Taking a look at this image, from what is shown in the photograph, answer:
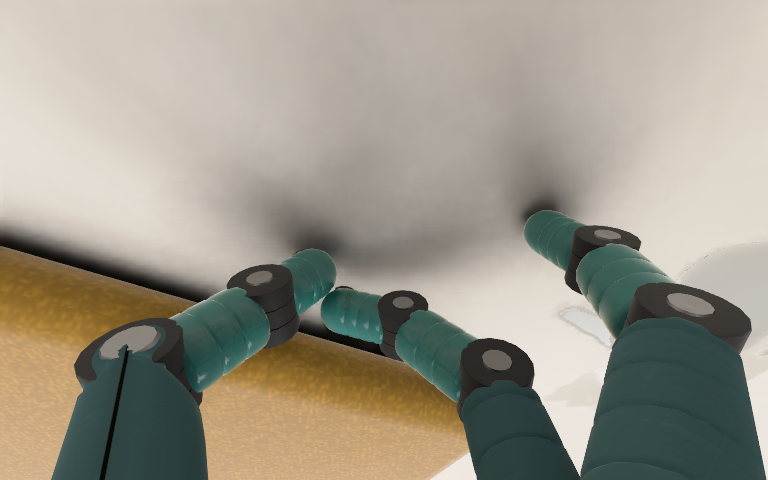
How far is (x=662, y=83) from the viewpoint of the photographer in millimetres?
101

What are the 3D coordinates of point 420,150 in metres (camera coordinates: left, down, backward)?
(-0.012, -0.028, -0.111)

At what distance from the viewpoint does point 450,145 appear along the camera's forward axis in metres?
0.110

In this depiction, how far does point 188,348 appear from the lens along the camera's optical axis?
0.080 meters

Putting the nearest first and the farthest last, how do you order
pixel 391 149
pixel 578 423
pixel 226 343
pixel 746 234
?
pixel 226 343 < pixel 391 149 < pixel 746 234 < pixel 578 423

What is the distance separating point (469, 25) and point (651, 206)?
93 millimetres

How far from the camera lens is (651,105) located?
105 millimetres

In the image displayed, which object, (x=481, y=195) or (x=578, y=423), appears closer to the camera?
(x=481, y=195)

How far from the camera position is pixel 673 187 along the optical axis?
0.122 meters

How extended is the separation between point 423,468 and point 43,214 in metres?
0.199

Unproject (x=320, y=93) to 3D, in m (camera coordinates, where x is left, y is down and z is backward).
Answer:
(0.018, -0.042, -0.100)

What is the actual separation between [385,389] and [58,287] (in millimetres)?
125

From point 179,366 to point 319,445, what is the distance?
0.366 feet

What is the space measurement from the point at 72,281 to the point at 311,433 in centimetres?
11.1

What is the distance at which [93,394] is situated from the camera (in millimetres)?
64

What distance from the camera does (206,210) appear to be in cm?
12.2

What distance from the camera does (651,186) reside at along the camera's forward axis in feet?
0.397

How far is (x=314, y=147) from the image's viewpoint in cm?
10.9

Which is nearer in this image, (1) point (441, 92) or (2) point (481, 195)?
(1) point (441, 92)

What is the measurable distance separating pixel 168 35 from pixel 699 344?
13.2cm

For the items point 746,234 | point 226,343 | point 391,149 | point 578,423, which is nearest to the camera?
point 226,343

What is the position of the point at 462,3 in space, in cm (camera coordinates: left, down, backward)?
(-2.0, -6.0, -8.8)

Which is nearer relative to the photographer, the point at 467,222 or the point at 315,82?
the point at 315,82
